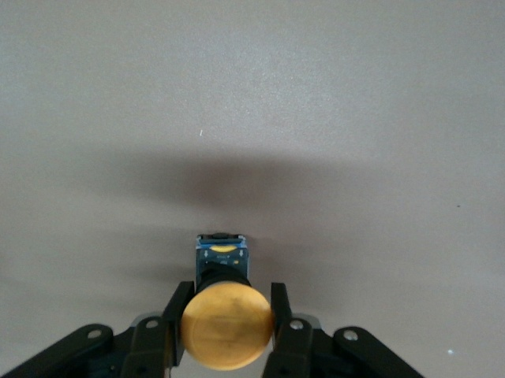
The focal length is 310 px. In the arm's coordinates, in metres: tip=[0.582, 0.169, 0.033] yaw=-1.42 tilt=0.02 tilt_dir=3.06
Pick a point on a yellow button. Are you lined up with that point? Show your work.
Yellow button: pixel (226, 326)
Where the gripper would land: (234, 301)
Gap right in the picture ≈ -0.001 m
Gap up in the picture ≈ 0.008 m (as if seen from straight overhead; perspective puts the point's pixel below the landing spot)
Picture right, in the arm's axes = (cos(yaw), sin(yaw)) = (cos(-1.42), sin(-1.42)) = (0.150, -0.989)
Picture up, in the arm's axes = (-sin(yaw), cos(yaw)) = (0.989, 0.150)
Move = gap right × picture right + gap up × picture up = -0.001 × (0.150, -0.989) + 0.008 × (0.989, 0.150) = (0.008, 0.002) m
Target = tip + move = (0.582, 0.169) + (0.008, 0.002) = (0.590, 0.171) m
Distance to move = √(0.008² + 0.002²) = 0.008 m
Lined up (within 0.02 m)? 0.008 < 0.02, so yes
